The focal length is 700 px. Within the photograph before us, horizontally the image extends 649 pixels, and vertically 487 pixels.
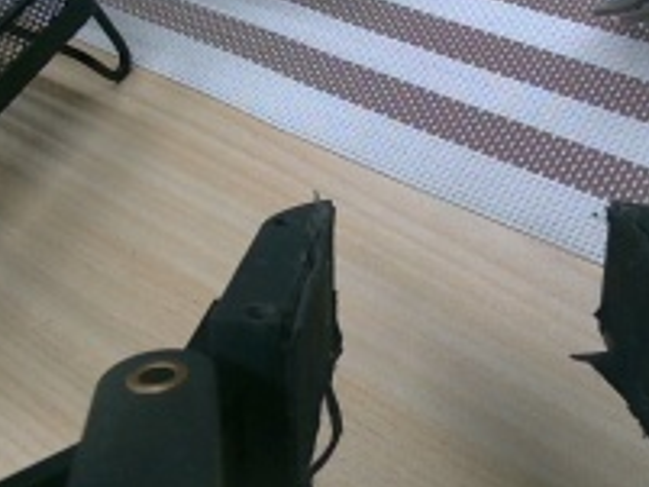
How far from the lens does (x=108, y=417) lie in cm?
6.5

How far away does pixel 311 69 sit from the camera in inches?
7.36

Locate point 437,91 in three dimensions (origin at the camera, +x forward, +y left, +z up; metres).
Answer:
(0.172, -0.028, 0.038)

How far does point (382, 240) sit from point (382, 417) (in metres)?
0.039

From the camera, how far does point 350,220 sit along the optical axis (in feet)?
0.533

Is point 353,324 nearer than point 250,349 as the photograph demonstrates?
No

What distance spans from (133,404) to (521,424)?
0.285ft

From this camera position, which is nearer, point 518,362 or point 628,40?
point 518,362

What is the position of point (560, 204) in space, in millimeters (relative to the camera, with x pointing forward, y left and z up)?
(148, -52, 8)

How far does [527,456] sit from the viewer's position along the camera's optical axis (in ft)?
0.420

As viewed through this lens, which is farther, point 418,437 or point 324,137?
point 324,137

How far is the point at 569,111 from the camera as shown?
0.158m

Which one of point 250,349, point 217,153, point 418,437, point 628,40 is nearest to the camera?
point 250,349

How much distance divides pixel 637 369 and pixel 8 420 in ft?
0.445

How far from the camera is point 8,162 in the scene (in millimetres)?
203

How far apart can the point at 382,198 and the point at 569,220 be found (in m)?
0.043

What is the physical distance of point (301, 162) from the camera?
174mm

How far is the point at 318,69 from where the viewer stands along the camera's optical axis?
18.6cm

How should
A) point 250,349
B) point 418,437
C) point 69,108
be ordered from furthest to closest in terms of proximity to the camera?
point 69,108 → point 418,437 → point 250,349

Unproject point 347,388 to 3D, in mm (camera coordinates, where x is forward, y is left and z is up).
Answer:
(145, -5, -29)

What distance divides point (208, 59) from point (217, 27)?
0.012m

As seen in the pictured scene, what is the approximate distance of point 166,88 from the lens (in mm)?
199

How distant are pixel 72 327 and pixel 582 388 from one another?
0.115 meters
